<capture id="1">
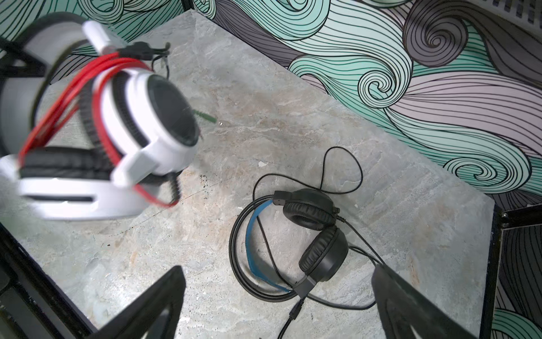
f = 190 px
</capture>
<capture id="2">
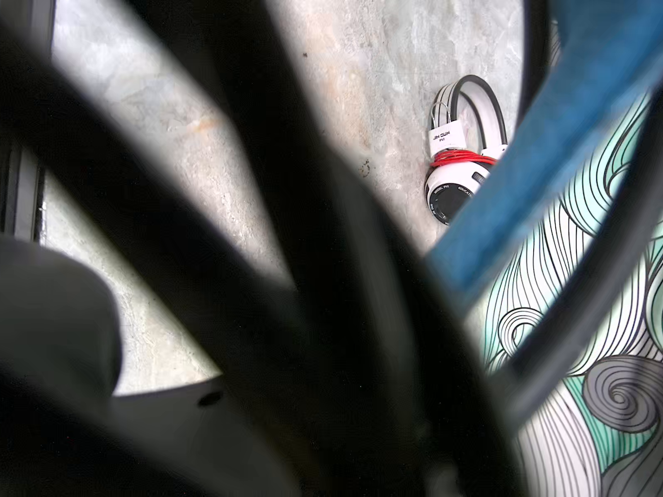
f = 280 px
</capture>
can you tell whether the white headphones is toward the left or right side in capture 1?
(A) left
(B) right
A
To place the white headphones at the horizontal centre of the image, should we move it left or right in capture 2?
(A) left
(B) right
A
